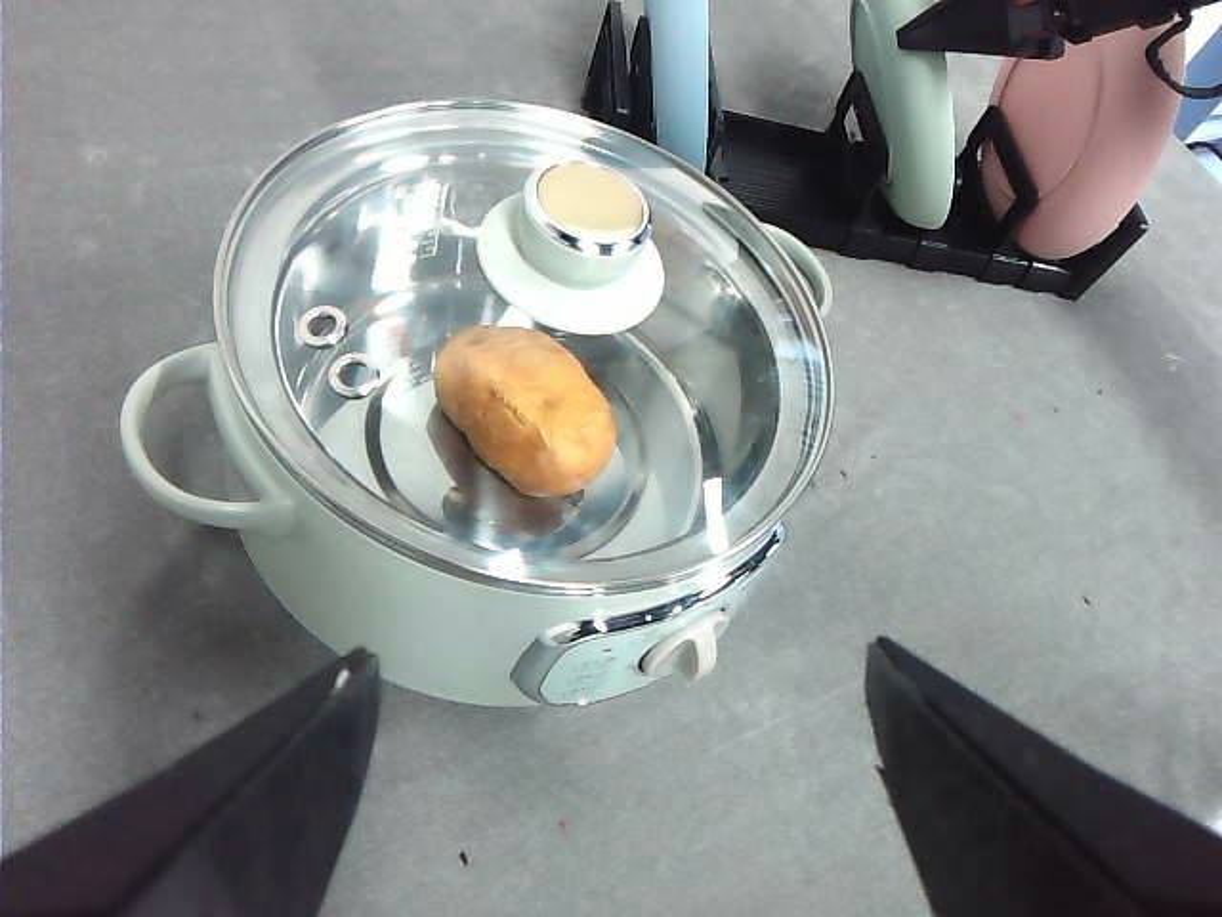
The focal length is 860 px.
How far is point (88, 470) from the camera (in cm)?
40.3
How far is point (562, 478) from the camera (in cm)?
37.2
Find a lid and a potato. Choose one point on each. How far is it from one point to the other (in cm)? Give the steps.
Lid: pixel (354, 249), depth: about 37.8 cm
Potato: pixel (531, 415), depth: about 36.7 cm
Offset across the image: about 10.7 cm
Depth offset = 37.8 - 36.7 = 1.1 cm
Straight-line distance = sqrt(offset across the image^2 + depth offset^2) = sqrt(10.7^2 + 1.1^2) = 10.8 cm
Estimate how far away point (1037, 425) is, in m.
0.610
